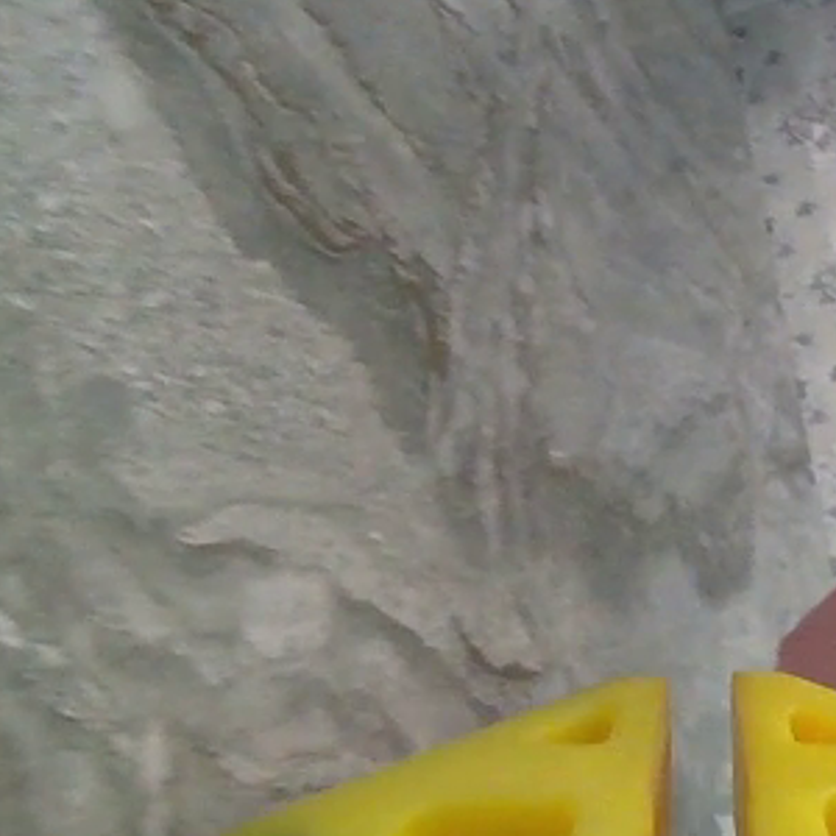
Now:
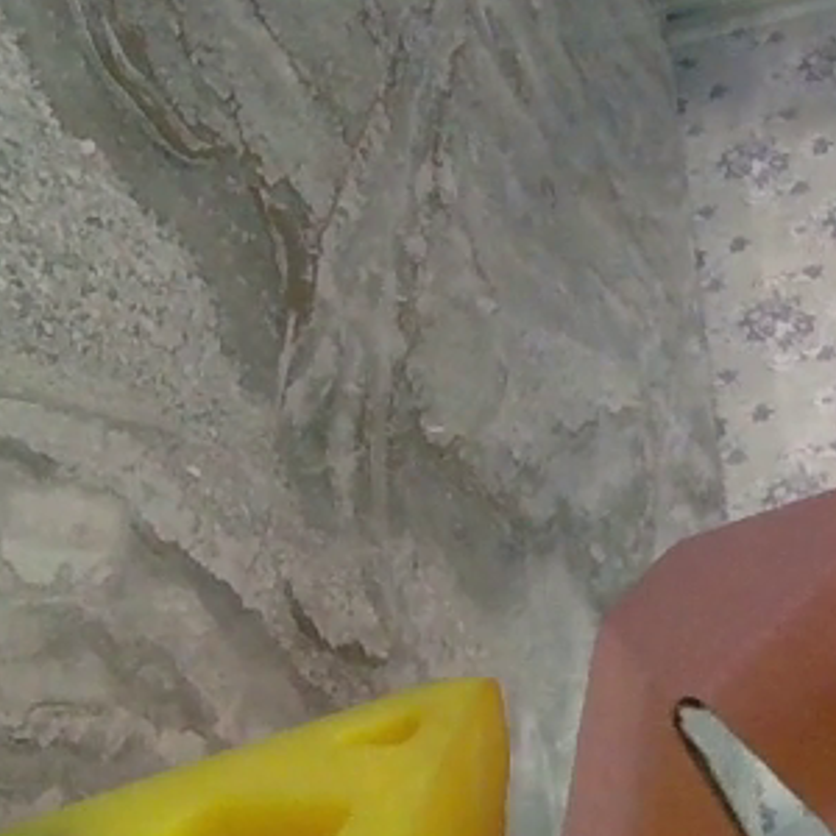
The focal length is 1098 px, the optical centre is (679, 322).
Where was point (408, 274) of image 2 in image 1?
[522, 313]
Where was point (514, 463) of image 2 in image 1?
[626, 471]
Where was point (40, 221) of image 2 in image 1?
[236, 343]
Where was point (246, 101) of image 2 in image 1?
[376, 188]
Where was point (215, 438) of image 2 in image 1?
[388, 503]
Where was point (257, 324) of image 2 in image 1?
[407, 392]
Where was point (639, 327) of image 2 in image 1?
[722, 313]
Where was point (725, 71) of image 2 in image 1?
[779, 36]
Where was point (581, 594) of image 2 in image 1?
[693, 581]
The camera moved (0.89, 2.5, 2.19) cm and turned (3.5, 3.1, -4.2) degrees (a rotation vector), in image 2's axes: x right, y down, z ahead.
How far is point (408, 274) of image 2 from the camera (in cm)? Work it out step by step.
In image 1: (522, 313)
Lens distortion: small
With the camera's turn undone = (522, 313) rotated by (-3.5, -3.1, 4.2) degrees = (459, 367)
Disparity in y = 367 - 274 = 93 px
Pixels from centre = 367 - 322 = 45 px
Depth = (focal length · move down - pixels from centre · move ahead) / disparity = (1098 · 2.5 - 45 · 2.19) / 93 = (2745 - 98.55) / 93 = 2646.45 / 93 = 28.5 cm
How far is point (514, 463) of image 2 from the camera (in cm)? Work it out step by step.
In image 1: (626, 471)
Lens distortion: small
With the camera's turn undone = (626, 471) rotated by (-3.5, -3.1, 4.2) degrees = (552, 534)
Disparity in y = 534 - 463 = 71 px
Pixels from centre = 534 - 322 = 212 px
Depth = (focal length · move down - pixels from centre · move ahead) / disparity = (1098 · 2.5 - 212 · 2.19) / 71 = (2745 - 464.28) / 71 = 2280.72 / 71 = 32.1 cm
